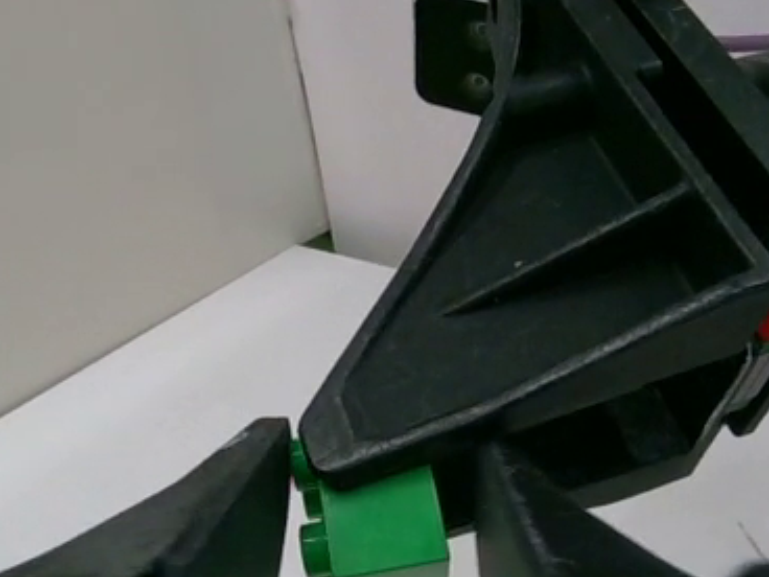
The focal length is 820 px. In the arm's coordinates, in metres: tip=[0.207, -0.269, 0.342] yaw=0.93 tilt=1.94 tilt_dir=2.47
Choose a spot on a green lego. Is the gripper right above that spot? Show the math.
Green lego: pixel (373, 542)
Where the gripper would land: (378, 448)
Error right in the image ≈ 0.001 m
Error up in the image ≈ -0.023 m
Image right, in the arm's axes = (cos(yaw), sin(yaw)) = (cos(0.93), sin(0.93)) = (0.598, 0.802)
Image up, in the arm's axes = (-sin(yaw), cos(yaw)) = (-0.802, 0.598)
Move = error right × image right + error up × image up = 0.001 × (0.598, 0.802) + (-0.023) × (-0.802, 0.598) = (0.019, -0.013) m
Target = tip + move = (0.207, -0.269) + (0.019, -0.013) = (0.226, -0.282) m
Length of the move = √(0.019² + (-0.013)²) = 0.023 m
Lined up (within 0.02 m)? 0.023 ≥ 0.02, so no
